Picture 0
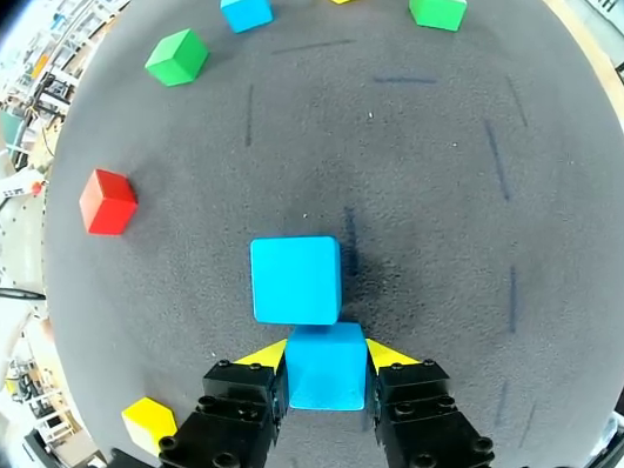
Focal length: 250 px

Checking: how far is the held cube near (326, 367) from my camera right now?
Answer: 8.4 centimeters or so.
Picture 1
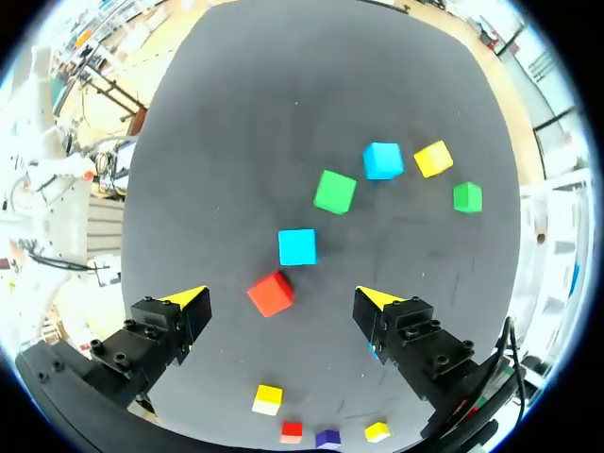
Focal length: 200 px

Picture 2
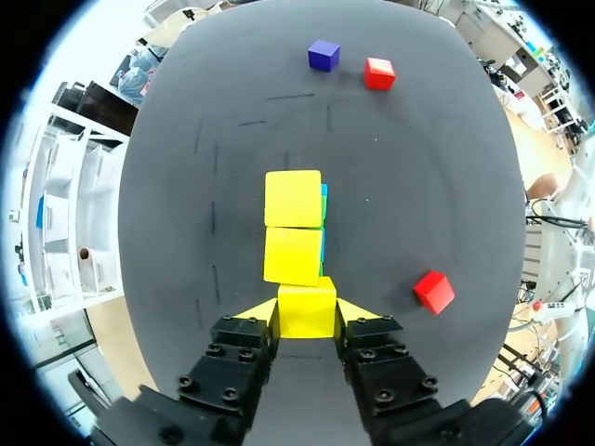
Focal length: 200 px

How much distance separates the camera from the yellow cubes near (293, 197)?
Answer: 10.2 centimeters from the camera.
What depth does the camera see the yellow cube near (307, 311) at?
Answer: Roughly 10.1 centimeters from the viewpoint.
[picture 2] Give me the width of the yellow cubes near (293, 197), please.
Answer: Best guess: 3.0 centimeters.
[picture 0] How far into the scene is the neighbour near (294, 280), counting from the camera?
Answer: It's about 8.3 centimeters away.
